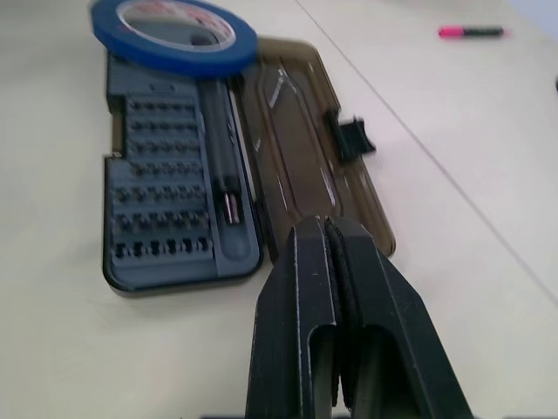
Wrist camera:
Pixel (221, 52) appears at a camera distance of 23.4 cm.
The distance between the lens and pixel (308, 66) is 30.4 cm.
Pixel (174, 235) lies at a distance from pixel (330, 225) of about 11.6 cm.
In this image, the depth of pixel (174, 235) is roughly 17.9 cm.
Pixel (476, 212) sits 27.9 cm from the camera.
The scene depth at pixel (330, 225) is 8.4 cm.
distance from pixel (221, 52) to pixel (476, 212) is roughly 23.4 cm
Straight-line distance, pixel (327, 168) to pixel (279, 111): 6.0 cm.
